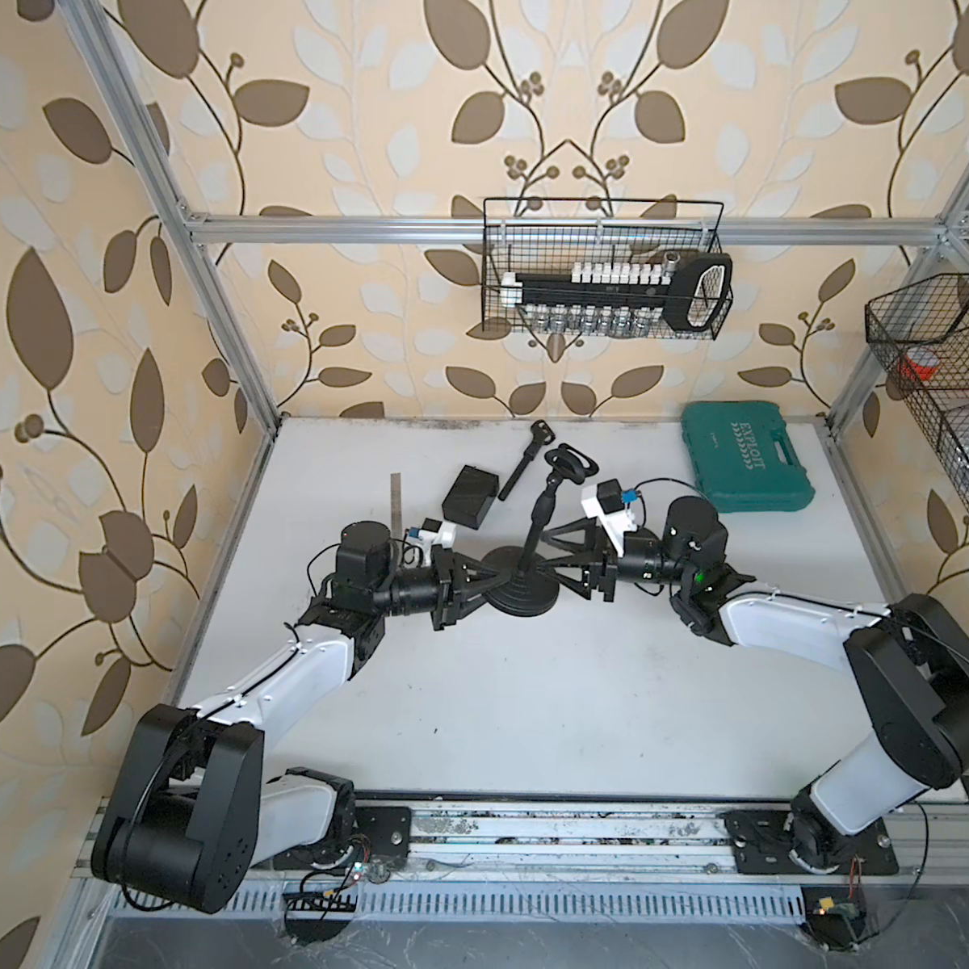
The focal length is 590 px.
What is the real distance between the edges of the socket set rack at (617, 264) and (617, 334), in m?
0.105
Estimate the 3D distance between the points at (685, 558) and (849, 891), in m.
0.451
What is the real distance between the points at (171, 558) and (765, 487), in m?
1.012
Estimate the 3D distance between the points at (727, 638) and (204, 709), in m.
0.523
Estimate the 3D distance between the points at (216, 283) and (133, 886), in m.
0.898
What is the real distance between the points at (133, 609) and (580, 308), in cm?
77.6
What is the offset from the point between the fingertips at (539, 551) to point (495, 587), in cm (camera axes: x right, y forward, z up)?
-5.6, -1.5, -4.4
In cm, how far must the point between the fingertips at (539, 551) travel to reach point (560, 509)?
9.0
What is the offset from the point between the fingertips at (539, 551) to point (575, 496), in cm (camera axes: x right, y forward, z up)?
4.1, -6.5, 7.5
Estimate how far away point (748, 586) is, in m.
0.670
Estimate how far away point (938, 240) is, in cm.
93.5
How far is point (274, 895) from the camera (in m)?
0.719
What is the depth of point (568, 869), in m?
0.744
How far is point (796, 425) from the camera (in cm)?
121.5
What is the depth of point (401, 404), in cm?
124.3
